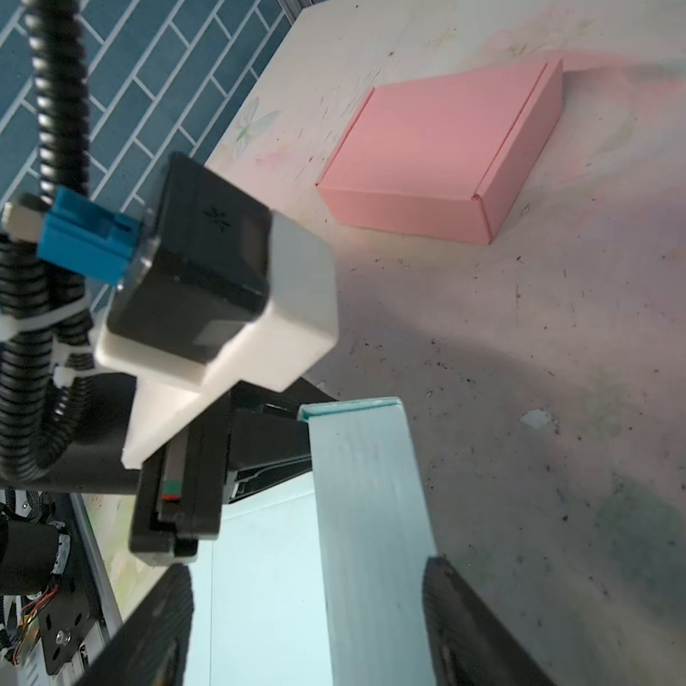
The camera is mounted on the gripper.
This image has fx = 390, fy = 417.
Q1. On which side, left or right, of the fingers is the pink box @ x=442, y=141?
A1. right

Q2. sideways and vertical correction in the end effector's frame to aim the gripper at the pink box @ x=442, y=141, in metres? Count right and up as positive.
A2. 0.103, 0.093

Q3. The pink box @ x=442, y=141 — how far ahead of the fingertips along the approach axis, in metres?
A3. 0.246

